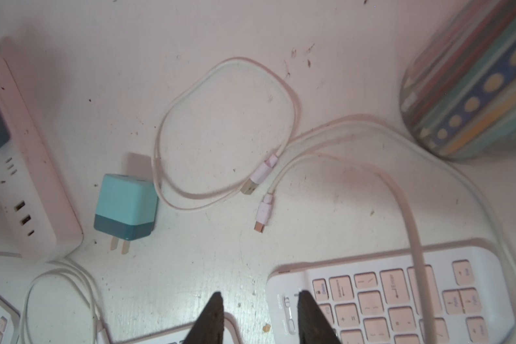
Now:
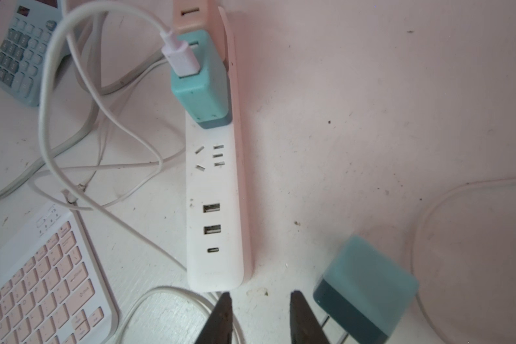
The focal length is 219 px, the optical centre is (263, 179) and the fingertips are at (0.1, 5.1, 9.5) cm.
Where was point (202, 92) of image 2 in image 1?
out of view
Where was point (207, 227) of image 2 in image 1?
[22, 220]
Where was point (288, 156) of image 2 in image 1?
[75, 140]
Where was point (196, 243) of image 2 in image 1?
[19, 235]
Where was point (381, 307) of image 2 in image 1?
[127, 211]
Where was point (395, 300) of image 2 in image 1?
[133, 202]
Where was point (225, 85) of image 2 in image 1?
out of view
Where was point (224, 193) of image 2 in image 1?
[24, 191]
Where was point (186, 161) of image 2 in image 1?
out of view
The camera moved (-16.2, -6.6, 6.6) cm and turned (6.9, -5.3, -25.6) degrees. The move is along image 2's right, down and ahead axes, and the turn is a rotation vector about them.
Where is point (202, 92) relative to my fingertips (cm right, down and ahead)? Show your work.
Match in image 1: out of view, so can't triangulate
Depth by eye ~ 13.7 cm
Right of the camera ~ -3.8 cm
Down from the camera ~ -5.1 cm
From the fingertips = (right, down, depth) - fingertips = (-3.8, -5.1, 13.7) - (0.1, 5.1, 9.5) = (-3.9, -10.2, 4.2) cm
Would the fingertips close on that exact spot? no
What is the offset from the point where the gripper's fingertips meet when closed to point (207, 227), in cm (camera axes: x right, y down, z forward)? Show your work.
Match in image 1: (22, 220)
Lens distortion: small
With the camera's turn undone = (22, 220) rotated by (-6.9, 5.3, 25.6) degrees = (62, 146)
Shift in x = 62 - 207 = -145 px
Pixels from centre = 62 - 263 = -201 px
Depth = (focal length * move right - pixels from centre * move ahead) / shift = (219 * (-16.2) - (-201) * 6.6) / (-145) = (-3547.8 - (-1326.6)) / (-145) = -2221.2 / (-145) = 15.3 cm
Right of the camera ~ -3.9 cm
Down from the camera ~ 3.1 cm
From the fingertips = (right, down, depth) - fingertips = (-3.9, 3.1, 15.3) - (0.1, 5.1, 9.5) = (-4.0, -2.0, 5.8) cm
Would the fingertips close on that exact spot? no
